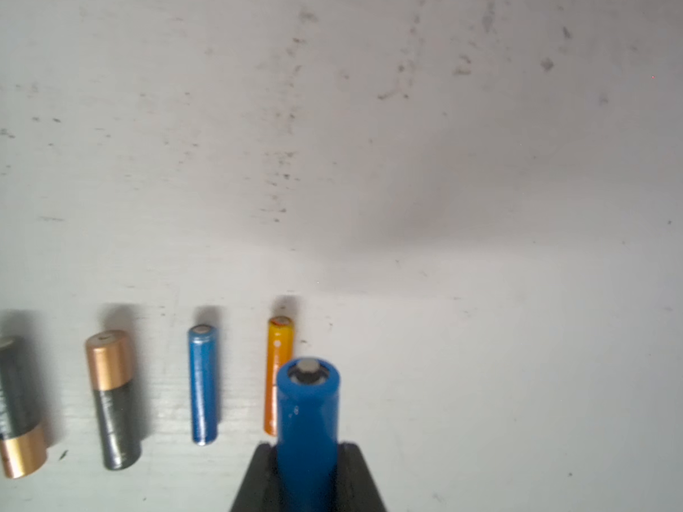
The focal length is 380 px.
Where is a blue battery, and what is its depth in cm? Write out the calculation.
Pixel: (309, 380)
Edge pixels: (278, 470), (335, 470)
Apparent span = 335 - 278 = 57 px
True span ≈ 1.2 cm
Distance = focal length * true span / apparent span = 380 * 1.2 / 57 = 8.0 cm
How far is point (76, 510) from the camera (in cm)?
16.1
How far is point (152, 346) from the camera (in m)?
0.147
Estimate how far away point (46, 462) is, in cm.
15.5
